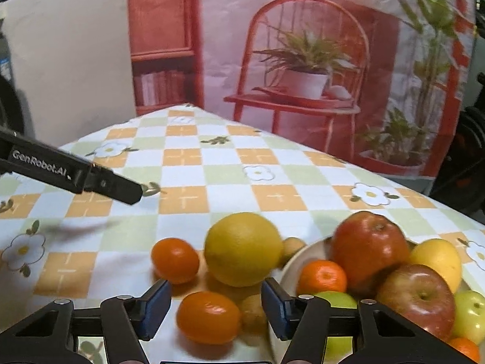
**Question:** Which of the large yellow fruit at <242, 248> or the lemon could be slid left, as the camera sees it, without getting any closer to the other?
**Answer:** The large yellow fruit.

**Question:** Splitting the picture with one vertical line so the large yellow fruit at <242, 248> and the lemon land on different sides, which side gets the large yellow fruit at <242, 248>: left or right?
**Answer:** Left.

